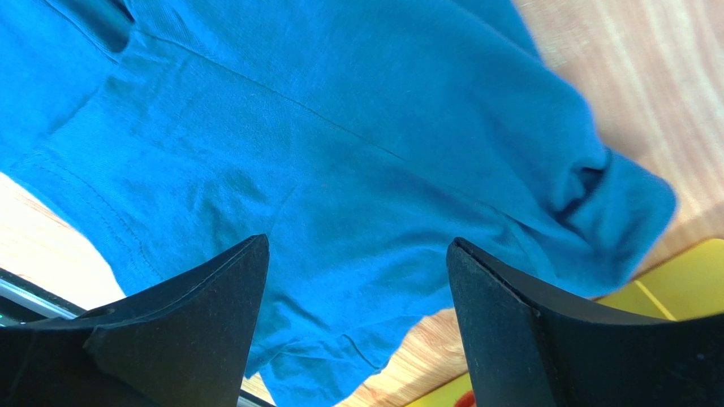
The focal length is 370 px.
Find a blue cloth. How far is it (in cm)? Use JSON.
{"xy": [363, 129], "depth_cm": 17.2}
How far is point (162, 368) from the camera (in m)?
0.072
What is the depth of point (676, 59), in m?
0.158
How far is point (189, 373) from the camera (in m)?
0.083
